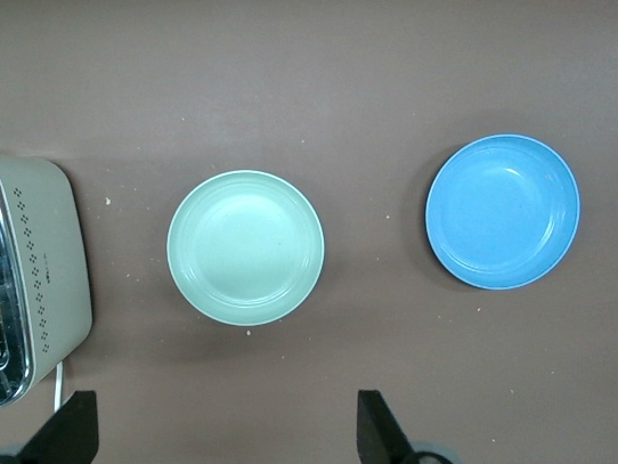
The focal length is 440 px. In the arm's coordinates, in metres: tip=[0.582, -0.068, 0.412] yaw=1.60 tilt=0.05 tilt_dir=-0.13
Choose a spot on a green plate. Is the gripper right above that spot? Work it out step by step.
Green plate: at (246, 236)
Spot straight below the gripper: (251, 237)
Gap right in the image ≈ -0.006 m
Gap up in the image ≈ 0.001 m
Image right, in the arm's axes = (cos(yaw), sin(yaw)) = (cos(1.60), sin(1.60)) = (-0.029, 1.000)
Image up, in the arm's axes = (-sin(yaw), cos(yaw)) = (-1.000, -0.029)
Move = gap right * image right + gap up * image up = -0.006 * (-0.029, 1.000) + 0.001 * (-1.000, -0.029) = (-0.001, -0.006) m
Target = tip + move = (0.582, -0.068) + (-0.001, -0.006) = (0.581, -0.074) m
Distance to move = sqrt((-0.001)^2 + (-0.006)^2) = 0.006 m
Lined up (within 0.02 m)? 0.006 < 0.02, so yes
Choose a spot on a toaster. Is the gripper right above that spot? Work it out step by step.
Toaster: at (16, 200)
Spot straight below the gripper: (251, 237)
Gap right in the image ≈ -0.222 m
Gap up in the image ≈ 0.063 m
Image right, in the arm's axes = (cos(yaw), sin(yaw)) = (cos(1.60), sin(1.60)) = (-0.029, 1.000)
Image up, in the arm's axes = (-sin(yaw), cos(yaw)) = (-1.000, -0.029)
Move = gap right * image right + gap up * image up = -0.222 * (-0.029, 1.000) + 0.063 * (-1.000, -0.029) = (-0.057, -0.224) m
Target = tip + move = (0.582, -0.068) + (-0.057, -0.224) = (0.525, -0.292) m
Distance to move = sqrt((-0.057)^2 + (-0.224)^2) = 0.231 m
Lined up (within 0.02 m)? 0.231 >= 0.02, so no
